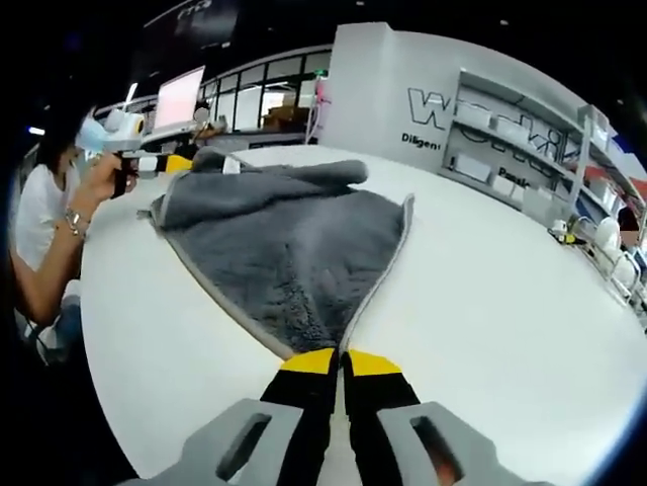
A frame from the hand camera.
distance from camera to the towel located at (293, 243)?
20.3 cm
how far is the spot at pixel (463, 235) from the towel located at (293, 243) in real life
27.5 cm
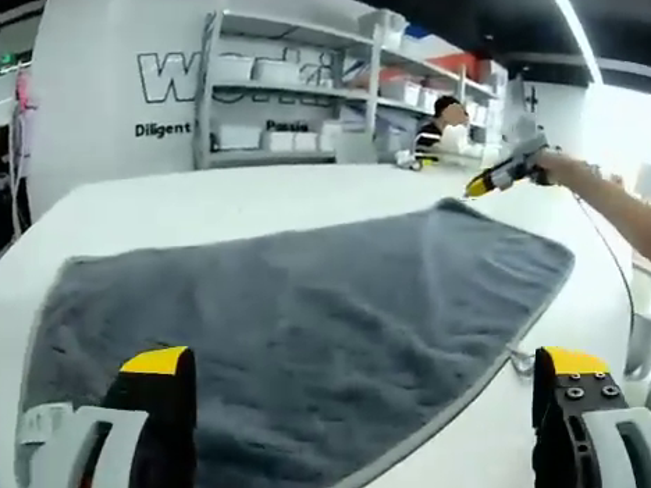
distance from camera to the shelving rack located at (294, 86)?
220.3 cm
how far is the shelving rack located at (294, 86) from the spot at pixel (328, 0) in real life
153.7 cm
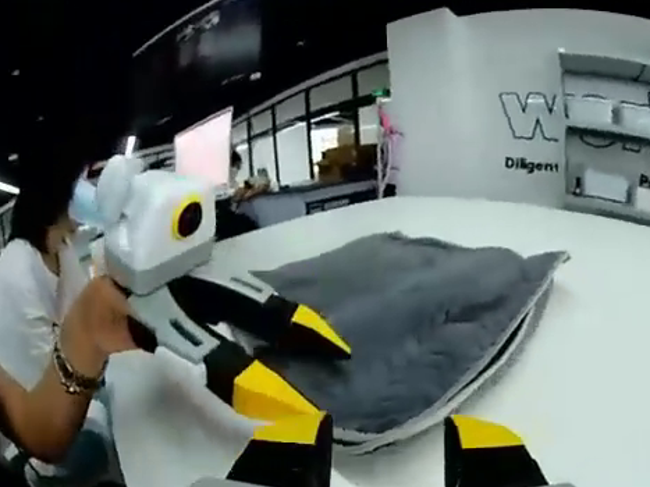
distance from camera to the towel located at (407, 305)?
23.1 cm
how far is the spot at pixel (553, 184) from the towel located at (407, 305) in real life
261.9 cm
